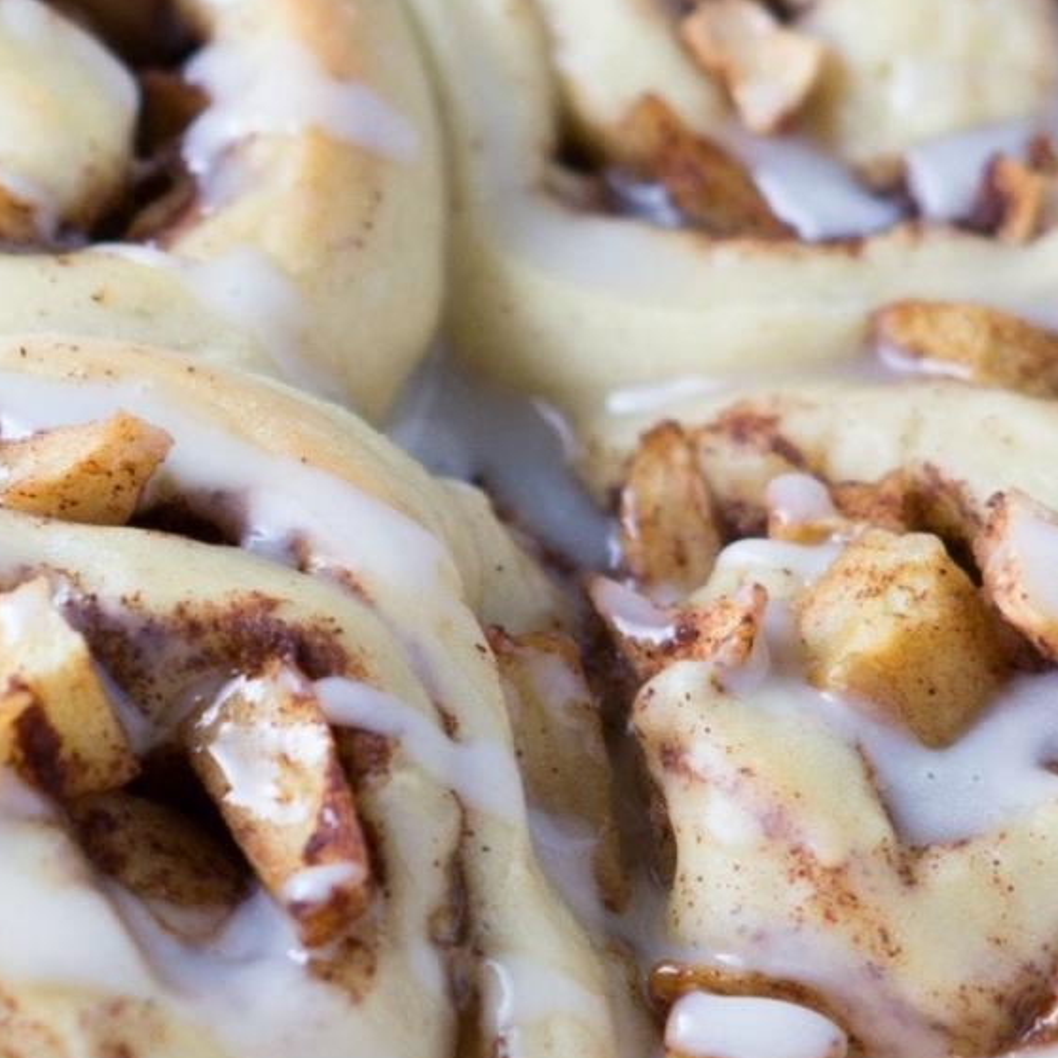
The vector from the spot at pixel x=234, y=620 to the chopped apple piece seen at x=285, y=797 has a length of 1.3 centimeters.
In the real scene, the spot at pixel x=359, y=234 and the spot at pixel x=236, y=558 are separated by 4.3 centimeters, point to point.
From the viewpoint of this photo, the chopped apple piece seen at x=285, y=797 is 37.1 centimeters away.
